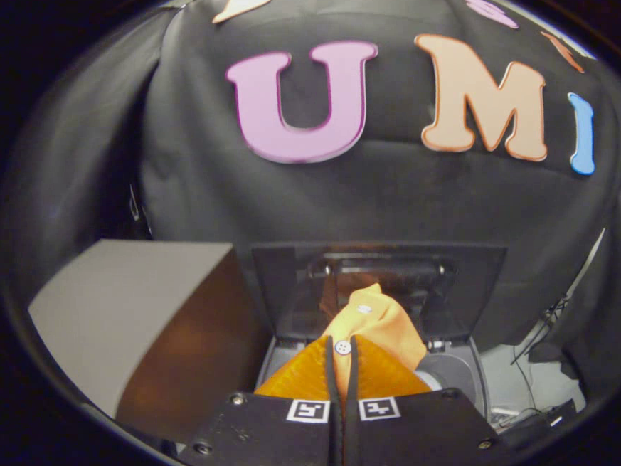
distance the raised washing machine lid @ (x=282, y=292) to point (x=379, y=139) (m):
0.342
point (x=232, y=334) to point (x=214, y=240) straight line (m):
0.373
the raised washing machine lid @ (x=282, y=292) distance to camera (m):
0.303
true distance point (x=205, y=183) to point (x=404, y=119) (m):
0.464
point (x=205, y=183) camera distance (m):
0.519
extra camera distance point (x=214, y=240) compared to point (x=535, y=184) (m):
0.256
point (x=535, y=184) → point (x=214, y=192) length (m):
0.760
